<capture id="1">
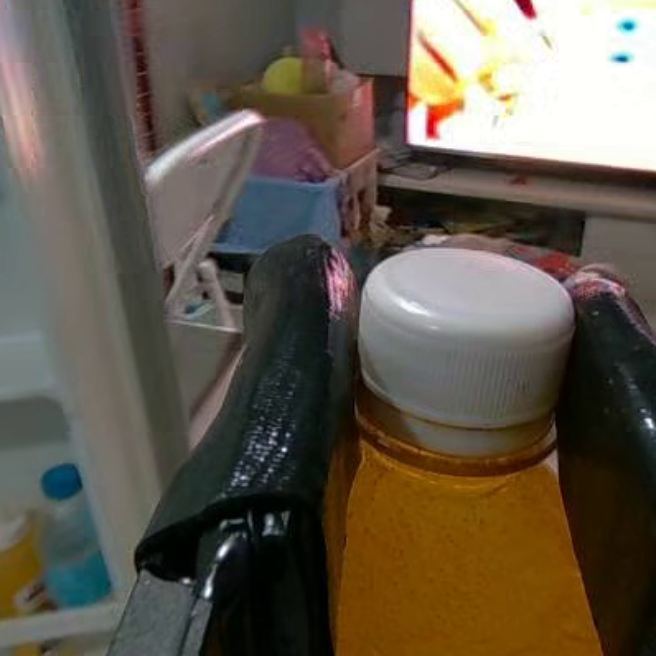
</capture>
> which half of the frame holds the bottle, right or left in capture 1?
left
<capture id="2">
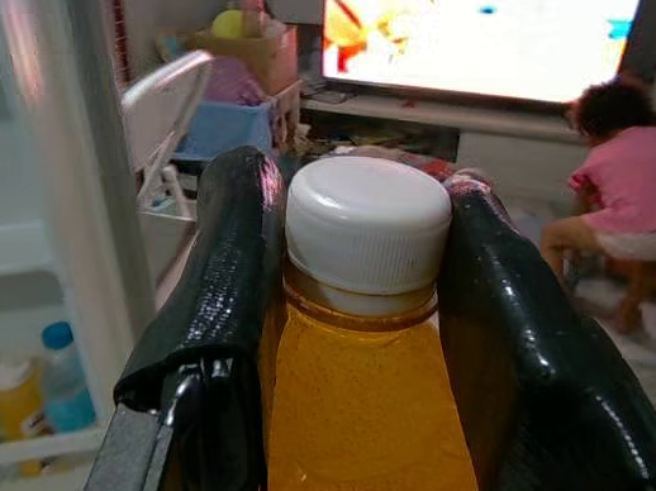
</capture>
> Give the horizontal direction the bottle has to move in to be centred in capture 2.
right
